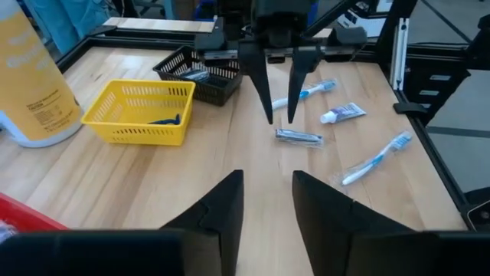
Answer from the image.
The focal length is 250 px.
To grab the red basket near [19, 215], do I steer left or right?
left

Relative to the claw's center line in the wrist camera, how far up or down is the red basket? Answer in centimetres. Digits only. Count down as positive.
12.2

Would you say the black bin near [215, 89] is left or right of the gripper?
left

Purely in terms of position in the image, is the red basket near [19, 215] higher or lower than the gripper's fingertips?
lower

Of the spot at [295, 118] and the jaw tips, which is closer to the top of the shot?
the spot at [295, 118]

